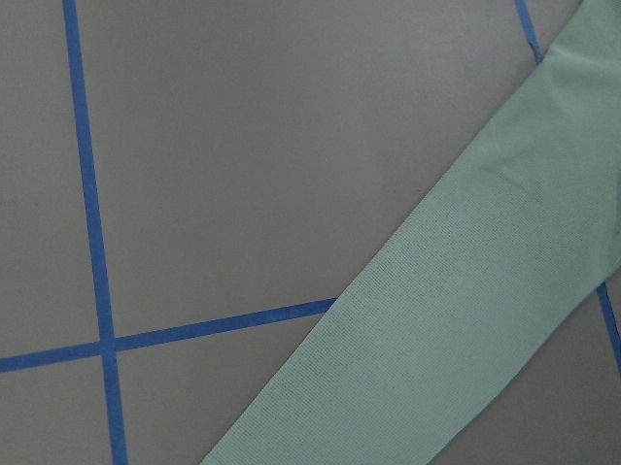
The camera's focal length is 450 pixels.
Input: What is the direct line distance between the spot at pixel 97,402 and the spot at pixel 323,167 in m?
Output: Approximately 0.242 m
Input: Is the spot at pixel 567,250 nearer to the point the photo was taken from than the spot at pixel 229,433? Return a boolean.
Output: False
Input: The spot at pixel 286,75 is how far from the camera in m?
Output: Approximately 0.381 m
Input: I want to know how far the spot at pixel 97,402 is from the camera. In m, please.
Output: Approximately 0.318 m
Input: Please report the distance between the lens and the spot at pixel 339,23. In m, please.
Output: Approximately 0.397 m
